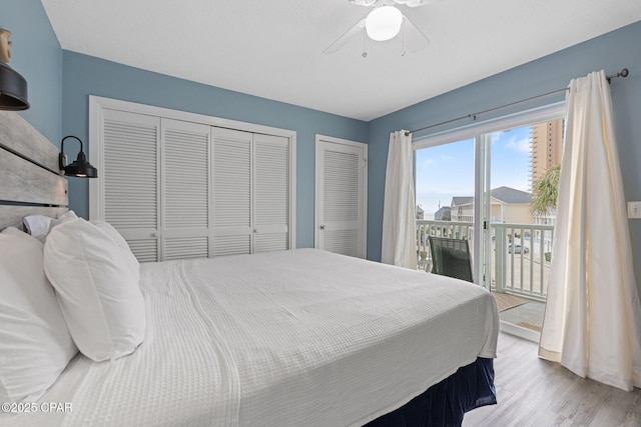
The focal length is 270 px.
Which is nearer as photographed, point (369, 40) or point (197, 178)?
point (369, 40)

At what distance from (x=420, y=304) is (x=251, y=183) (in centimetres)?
240

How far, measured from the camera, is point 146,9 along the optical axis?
182 centimetres

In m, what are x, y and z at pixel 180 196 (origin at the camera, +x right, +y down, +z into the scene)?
(-1.44, -0.17, 2.80)

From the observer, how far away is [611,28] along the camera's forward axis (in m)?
2.00

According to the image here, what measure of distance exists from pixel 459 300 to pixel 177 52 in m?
2.82

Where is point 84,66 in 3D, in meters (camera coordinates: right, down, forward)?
(-2.04, -1.27, 2.36)

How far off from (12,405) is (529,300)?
168 inches

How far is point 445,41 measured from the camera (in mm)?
2135

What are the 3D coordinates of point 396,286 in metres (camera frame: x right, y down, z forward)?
(0.46, 0.45, 1.68)

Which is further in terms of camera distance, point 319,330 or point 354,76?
point 354,76

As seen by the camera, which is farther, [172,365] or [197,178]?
[197,178]

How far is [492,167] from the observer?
2.89 m

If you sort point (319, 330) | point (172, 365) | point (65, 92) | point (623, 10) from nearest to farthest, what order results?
point (172, 365), point (319, 330), point (623, 10), point (65, 92)

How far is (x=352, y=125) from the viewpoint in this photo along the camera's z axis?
13.2ft

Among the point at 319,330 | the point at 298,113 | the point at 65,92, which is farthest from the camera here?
the point at 298,113

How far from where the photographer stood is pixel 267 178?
10.9 ft

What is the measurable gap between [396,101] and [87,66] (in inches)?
123

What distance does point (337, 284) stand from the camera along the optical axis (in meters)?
1.75

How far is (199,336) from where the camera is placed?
1.01m

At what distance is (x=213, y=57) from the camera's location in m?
2.40

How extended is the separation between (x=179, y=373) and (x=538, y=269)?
397 centimetres

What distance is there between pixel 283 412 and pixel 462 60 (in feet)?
9.40
